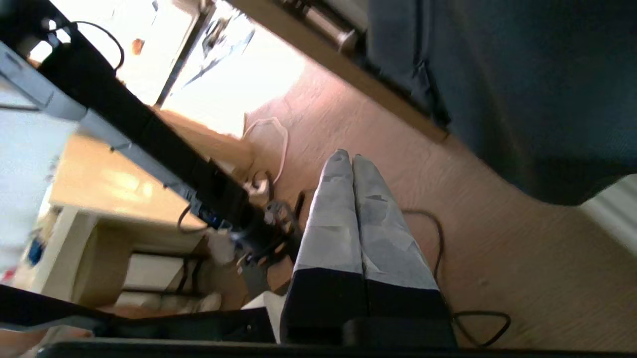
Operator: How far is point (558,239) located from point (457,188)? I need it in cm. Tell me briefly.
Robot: ~24.2 cm
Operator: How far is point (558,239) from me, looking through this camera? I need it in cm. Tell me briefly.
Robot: 62.9 cm.
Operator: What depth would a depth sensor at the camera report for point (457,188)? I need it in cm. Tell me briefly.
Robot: Around 81.1 cm.
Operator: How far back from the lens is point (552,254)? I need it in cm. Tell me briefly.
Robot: The depth is 63.0 cm.
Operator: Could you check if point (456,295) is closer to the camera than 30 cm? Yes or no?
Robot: No
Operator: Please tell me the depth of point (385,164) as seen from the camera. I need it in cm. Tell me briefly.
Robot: 100.6 cm.
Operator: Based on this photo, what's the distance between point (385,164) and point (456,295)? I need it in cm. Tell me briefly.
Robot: About 42.9 cm, straight-line.
